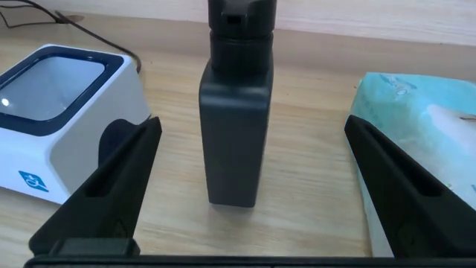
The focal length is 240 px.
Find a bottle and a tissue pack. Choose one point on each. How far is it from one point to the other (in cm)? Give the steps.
Bottle: pixel (237, 127), depth ≈ 11.3 cm
Tissue pack: pixel (416, 141), depth ≈ 13.6 cm
Offset in the image plane ≈ 10.3 cm
Depth offset = 13.6 − 11.3 = 2.3 cm
Distance = √(offset in the image plane² + depth offset²) = √(10.3² + 2.3²) = 10.6 cm
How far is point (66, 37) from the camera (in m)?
0.391
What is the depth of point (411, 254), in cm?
7.5
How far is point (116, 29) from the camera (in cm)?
41.0
